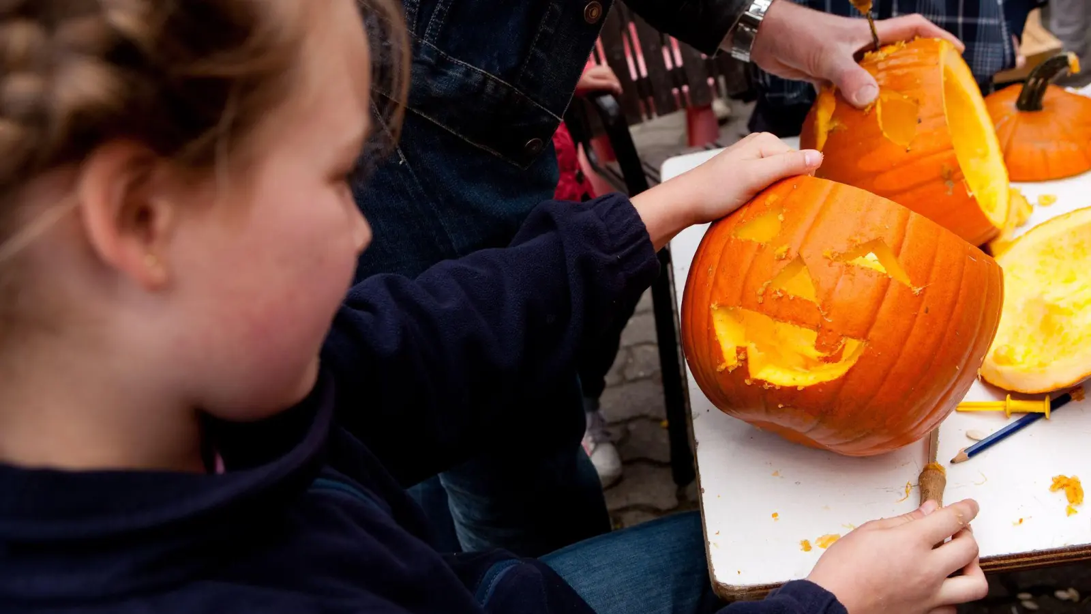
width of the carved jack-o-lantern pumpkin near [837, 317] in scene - 21 cm
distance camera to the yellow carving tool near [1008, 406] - 74 cm
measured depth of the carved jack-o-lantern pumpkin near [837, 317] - 69 cm
